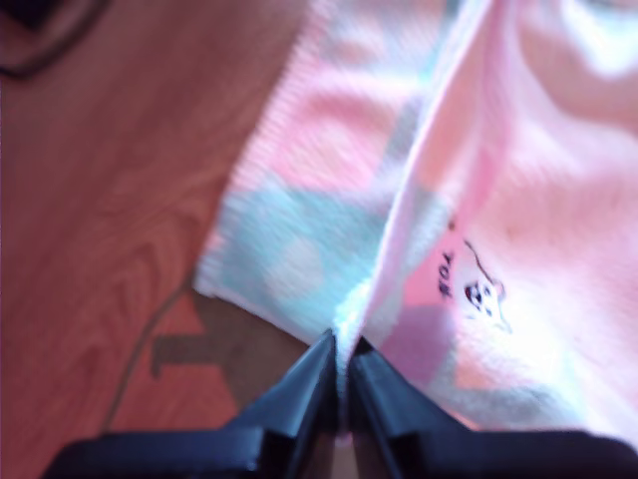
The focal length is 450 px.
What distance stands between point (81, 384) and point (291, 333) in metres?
0.120

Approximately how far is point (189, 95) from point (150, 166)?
0.163 ft

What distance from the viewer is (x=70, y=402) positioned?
24.6 centimetres

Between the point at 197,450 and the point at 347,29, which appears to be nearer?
the point at 197,450

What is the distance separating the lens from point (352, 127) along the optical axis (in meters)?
0.256

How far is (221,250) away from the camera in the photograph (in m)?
0.252

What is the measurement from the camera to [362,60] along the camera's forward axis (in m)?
0.264

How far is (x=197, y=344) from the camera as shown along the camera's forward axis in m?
0.243

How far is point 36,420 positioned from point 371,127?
24.5 centimetres

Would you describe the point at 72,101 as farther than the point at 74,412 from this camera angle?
Yes

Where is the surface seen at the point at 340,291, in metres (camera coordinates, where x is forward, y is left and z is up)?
(0.235, -0.008, -0.024)

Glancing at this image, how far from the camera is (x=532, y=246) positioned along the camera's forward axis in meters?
0.205

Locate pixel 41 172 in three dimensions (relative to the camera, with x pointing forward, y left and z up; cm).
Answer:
(28.0, 17.6, 4.5)

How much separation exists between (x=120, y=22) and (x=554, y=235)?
0.290m

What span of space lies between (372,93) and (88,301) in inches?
7.89

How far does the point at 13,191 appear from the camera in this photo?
0.917 ft

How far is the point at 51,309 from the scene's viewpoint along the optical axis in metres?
0.259

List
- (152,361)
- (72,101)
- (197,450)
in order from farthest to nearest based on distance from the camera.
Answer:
(72,101) > (152,361) > (197,450)

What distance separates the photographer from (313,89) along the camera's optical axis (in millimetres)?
264

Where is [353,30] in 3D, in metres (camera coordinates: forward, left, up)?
(0.269, -0.016, 0.127)

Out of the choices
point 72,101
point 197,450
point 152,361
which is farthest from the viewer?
point 72,101

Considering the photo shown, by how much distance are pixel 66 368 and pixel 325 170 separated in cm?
18.1
